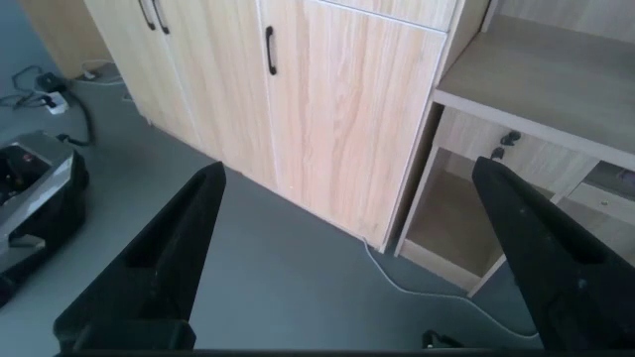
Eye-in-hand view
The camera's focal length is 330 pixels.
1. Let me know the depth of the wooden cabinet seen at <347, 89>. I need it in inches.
27.9 in
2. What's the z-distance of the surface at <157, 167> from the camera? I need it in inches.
48.9 in
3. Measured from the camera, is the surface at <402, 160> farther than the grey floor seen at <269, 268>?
nope
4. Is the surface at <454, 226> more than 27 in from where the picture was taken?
yep
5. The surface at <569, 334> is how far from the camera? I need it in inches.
3.2 in
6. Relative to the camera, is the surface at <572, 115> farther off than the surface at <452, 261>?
nope
